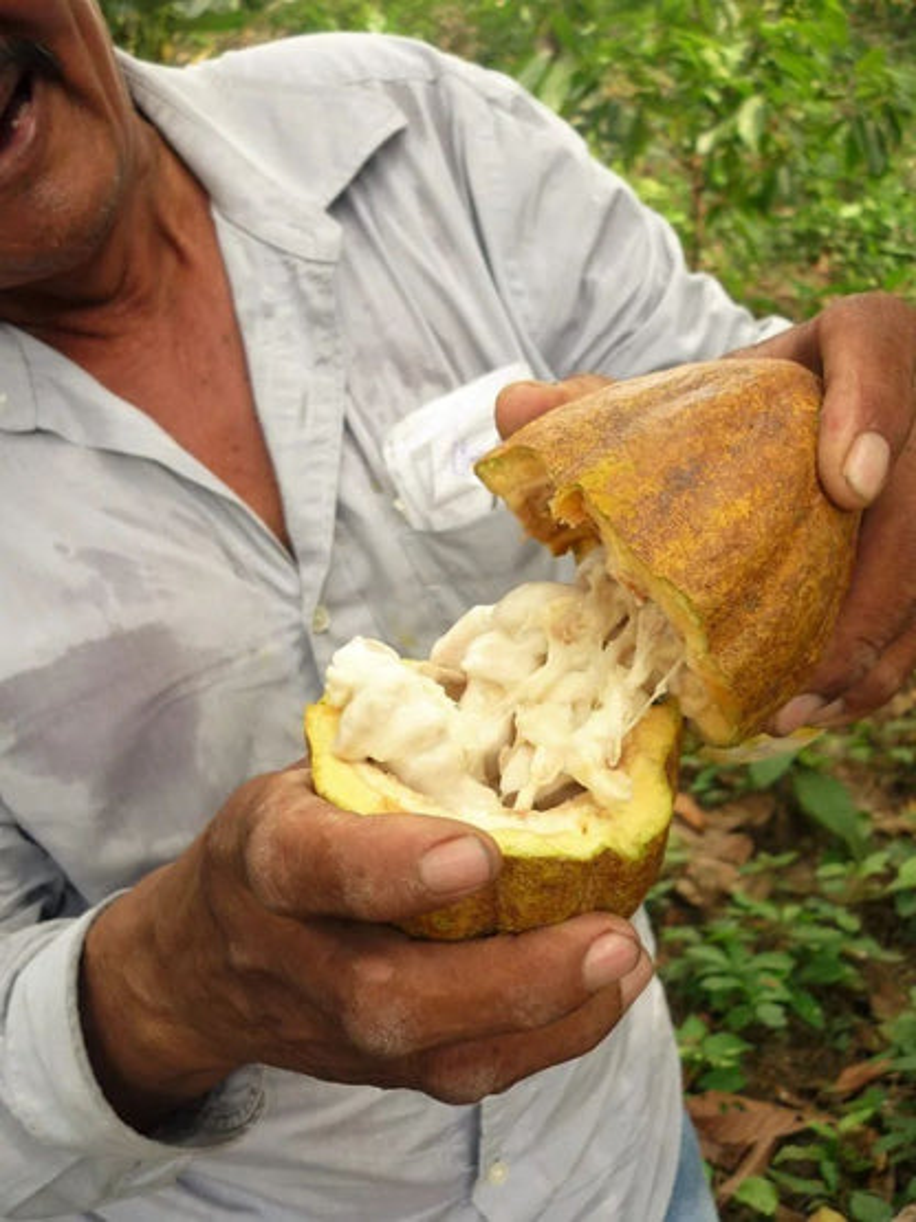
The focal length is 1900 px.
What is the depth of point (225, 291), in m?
0.702
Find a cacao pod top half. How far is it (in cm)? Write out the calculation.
Pixel: (701, 518)
Edges: (600, 390), (811, 663)
Apparent size = sqrt((811 - 600)^2 + (663 - 390)^2) = 345 px
Physical size: about 9.4 cm
Depth = focal length * physical size / apparent size = 1900 * 9.4 / 345 = 51.8 cm
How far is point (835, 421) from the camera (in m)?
0.527
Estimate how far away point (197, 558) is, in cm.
64.1
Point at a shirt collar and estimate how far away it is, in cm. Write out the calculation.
Pixel: (267, 144)
Edges: (128, 86), (353, 177)
Apparent size = sqrt((353 - 128)^2 + (177 - 86)^2) = 243 px
Physical size: about 9.1 cm
Depth = focal length * physical size / apparent size = 1900 * 9.1 / 243 = 71.2 cm
